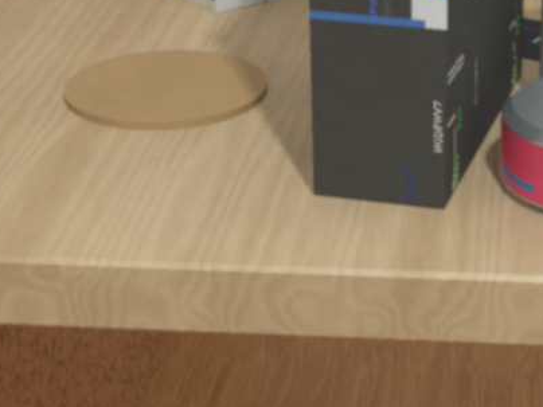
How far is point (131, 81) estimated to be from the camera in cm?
79.8

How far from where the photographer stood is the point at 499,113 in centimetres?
75.5

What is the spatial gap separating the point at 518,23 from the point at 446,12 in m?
0.153

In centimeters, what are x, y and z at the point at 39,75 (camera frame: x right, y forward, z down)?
(-11.2, 82.0, -6.2)

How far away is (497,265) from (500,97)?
0.497ft

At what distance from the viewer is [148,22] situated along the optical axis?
889mm

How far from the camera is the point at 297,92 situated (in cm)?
79.0

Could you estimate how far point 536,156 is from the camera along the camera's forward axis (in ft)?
2.129

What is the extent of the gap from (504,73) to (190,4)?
222 mm

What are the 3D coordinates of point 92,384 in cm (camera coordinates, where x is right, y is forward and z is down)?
(-21.1, 200.7, 21.4)

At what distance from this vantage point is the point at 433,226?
25.72 inches

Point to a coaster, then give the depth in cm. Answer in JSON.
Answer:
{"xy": [165, 90], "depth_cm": 78.5}

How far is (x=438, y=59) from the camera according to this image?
0.640m

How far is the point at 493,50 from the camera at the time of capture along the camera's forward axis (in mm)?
727
